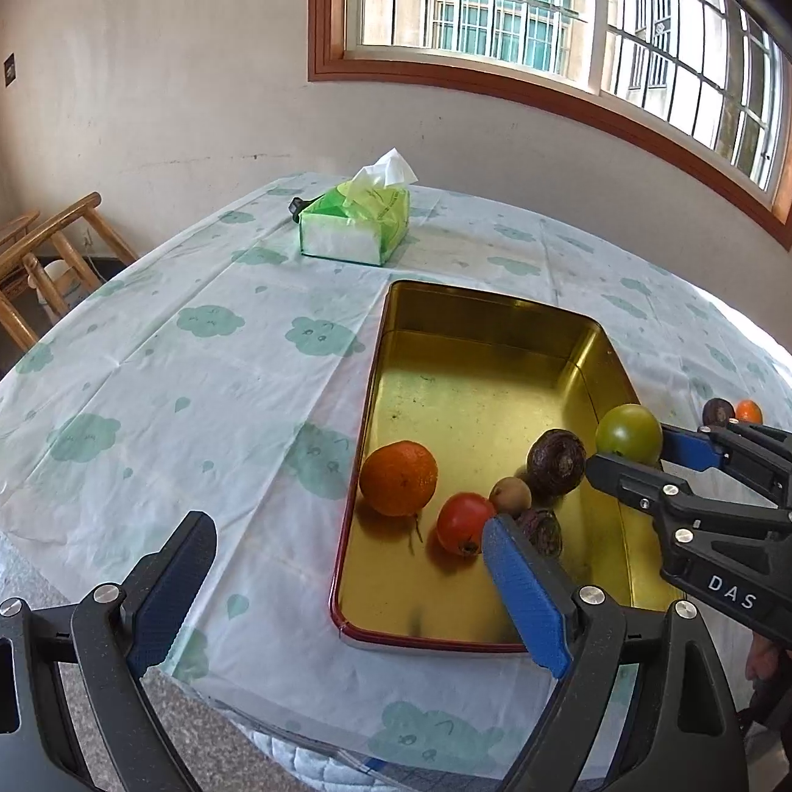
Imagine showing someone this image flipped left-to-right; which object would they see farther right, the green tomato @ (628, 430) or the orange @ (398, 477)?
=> the orange
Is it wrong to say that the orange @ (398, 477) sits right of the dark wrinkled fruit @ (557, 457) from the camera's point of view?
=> yes
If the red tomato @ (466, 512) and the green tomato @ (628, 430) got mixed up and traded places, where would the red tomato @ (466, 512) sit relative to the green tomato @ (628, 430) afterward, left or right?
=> right
